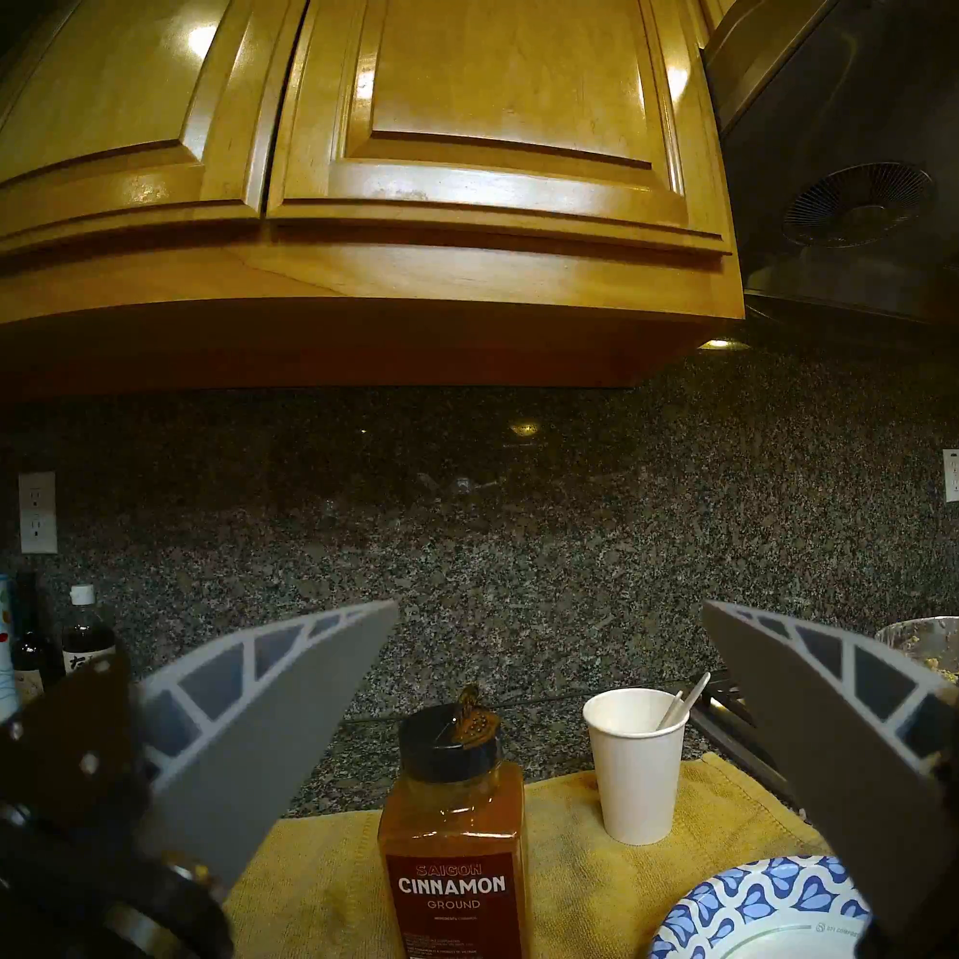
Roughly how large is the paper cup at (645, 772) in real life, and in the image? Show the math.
Physical span ≈ 12.6 cm
Opposite edges: (630, 688), (658, 840)
Span in the image = sqrt((658 - 630)^2 + (840 - 688)^2) = 155 px
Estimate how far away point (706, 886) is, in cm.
25.1
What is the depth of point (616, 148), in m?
0.402
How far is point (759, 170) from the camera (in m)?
0.506
